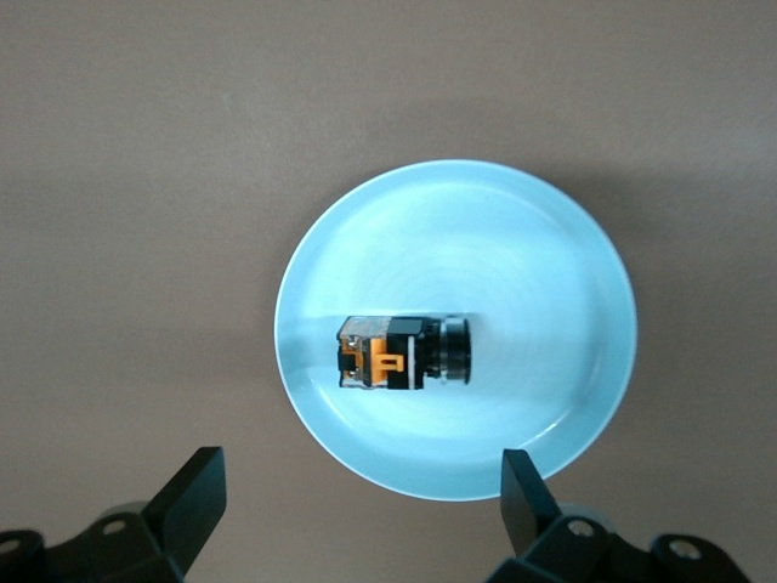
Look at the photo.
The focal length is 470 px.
The real width of the blue plate is roughly 7.3 inches.
In camera coordinates, the blue plate has a depth of 9.6 inches.
